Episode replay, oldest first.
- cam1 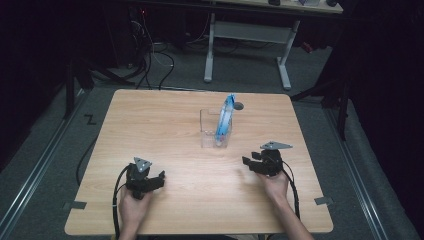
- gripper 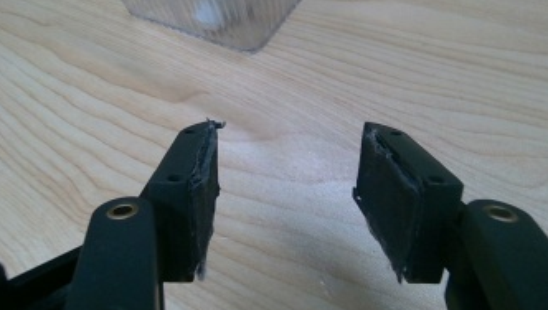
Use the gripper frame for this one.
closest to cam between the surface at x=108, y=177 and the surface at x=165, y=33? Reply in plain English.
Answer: The surface at x=108, y=177 and the surface at x=165, y=33 differ in depth, and the closer of them is the surface at x=108, y=177.
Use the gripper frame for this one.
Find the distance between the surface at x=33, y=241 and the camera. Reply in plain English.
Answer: From the lens, the surface at x=33, y=241 is about 15.1 centimeters away.
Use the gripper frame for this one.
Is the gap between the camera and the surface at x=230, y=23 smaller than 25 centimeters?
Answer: Yes
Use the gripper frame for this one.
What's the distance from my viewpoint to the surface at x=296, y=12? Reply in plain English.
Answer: The photo places the surface at x=296, y=12 at a depth of 19.9 centimeters.
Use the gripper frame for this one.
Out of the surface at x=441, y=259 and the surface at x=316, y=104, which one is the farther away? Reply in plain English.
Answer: Comparing how far the surface at x=441, y=259 and the surface at x=316, y=104 are from the camera, the farther is the surface at x=316, y=104.
